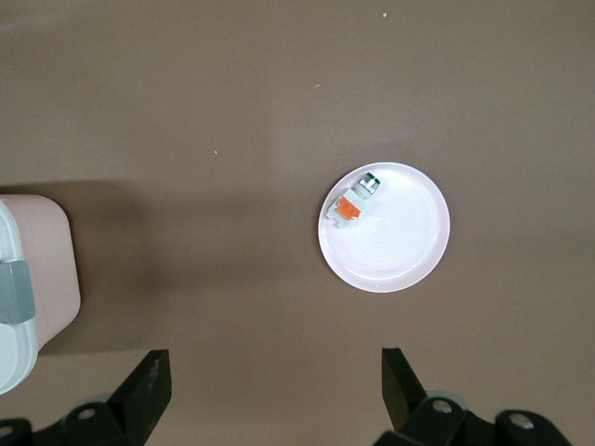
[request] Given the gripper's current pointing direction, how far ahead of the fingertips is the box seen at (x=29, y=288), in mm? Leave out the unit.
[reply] 216
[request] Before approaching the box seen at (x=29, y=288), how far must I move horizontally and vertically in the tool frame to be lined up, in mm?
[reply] 275 to the left, then 33 down
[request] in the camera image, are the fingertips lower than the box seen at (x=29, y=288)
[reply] yes
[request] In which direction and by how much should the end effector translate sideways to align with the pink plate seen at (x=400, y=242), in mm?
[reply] 160 to the right
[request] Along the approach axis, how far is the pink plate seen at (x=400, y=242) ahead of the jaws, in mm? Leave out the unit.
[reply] 357
